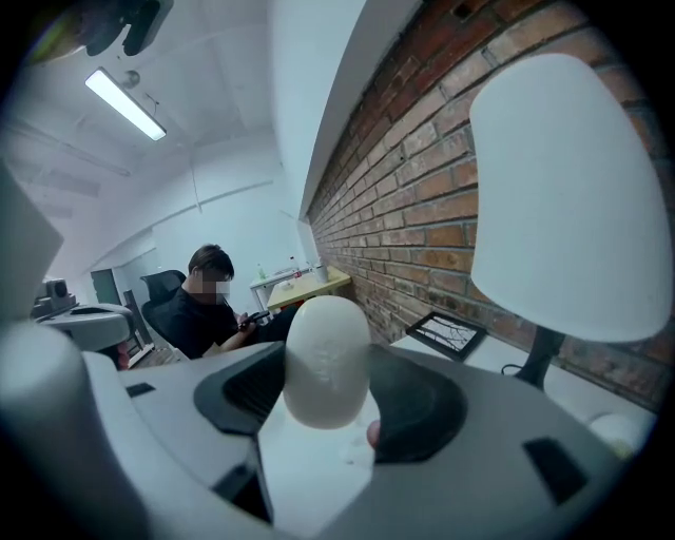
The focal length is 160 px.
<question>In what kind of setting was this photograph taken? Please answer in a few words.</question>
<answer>An indoor office or workspace</answer>
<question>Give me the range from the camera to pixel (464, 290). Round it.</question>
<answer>0.30 m.</answer>
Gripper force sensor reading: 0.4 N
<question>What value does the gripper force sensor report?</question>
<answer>0.4 N</answer>
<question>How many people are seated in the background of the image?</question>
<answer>There is one person seated in the background.</answer>
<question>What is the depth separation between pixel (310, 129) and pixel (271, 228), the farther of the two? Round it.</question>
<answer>1.60 m.</answer>
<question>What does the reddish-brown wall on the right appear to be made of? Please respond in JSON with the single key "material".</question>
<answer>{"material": "brick"}</answer>
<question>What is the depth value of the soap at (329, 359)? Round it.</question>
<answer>0.08 m.</answer>
